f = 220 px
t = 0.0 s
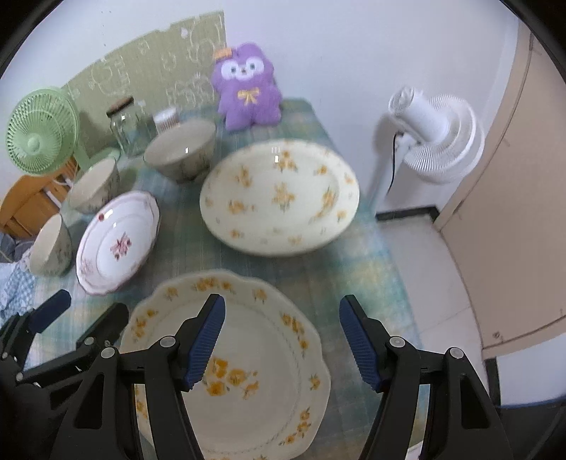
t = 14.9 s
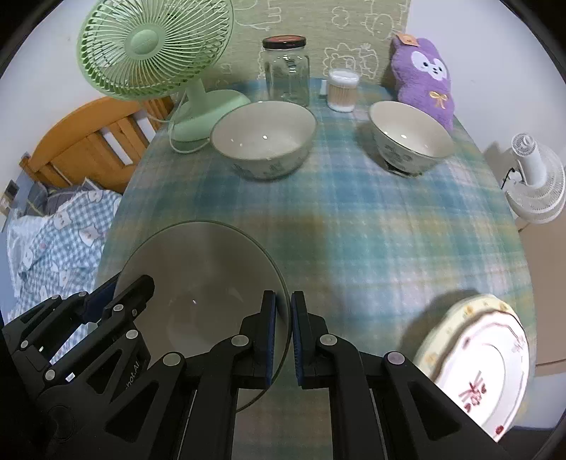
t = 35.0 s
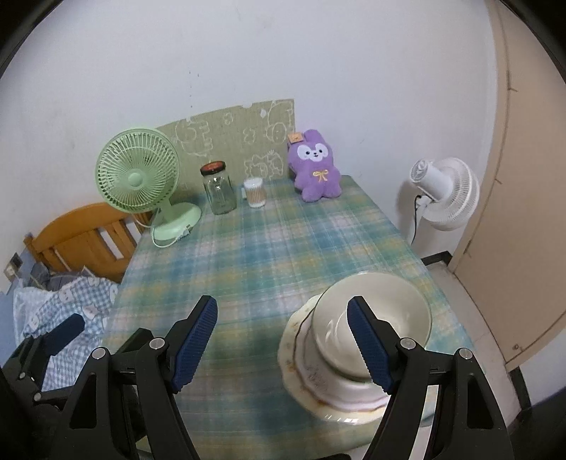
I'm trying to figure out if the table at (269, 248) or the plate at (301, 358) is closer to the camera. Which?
The plate

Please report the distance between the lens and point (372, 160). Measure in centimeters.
71.5 cm

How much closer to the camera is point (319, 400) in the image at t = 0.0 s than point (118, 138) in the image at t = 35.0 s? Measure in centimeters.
18.1 cm

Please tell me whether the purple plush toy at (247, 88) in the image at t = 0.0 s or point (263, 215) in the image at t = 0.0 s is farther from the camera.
The purple plush toy at (247, 88) in the image at t = 0.0 s

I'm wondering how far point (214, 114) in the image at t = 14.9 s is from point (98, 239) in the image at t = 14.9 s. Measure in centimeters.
55.9 cm

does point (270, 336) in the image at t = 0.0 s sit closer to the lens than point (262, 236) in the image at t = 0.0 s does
Yes

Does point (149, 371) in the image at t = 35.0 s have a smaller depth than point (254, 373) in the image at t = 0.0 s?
Yes

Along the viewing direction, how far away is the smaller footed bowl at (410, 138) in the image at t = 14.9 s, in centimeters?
25.5 cm

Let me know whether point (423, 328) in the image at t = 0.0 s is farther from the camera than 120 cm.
No

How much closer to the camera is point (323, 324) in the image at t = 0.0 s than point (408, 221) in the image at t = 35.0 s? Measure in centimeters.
73.0 cm

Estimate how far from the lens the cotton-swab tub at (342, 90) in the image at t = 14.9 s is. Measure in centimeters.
30.0 cm

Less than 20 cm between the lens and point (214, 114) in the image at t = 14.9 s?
No

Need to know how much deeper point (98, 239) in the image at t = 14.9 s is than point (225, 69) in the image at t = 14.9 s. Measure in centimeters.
15.5 cm

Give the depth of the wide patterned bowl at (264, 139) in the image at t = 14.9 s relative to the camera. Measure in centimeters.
26.8 cm

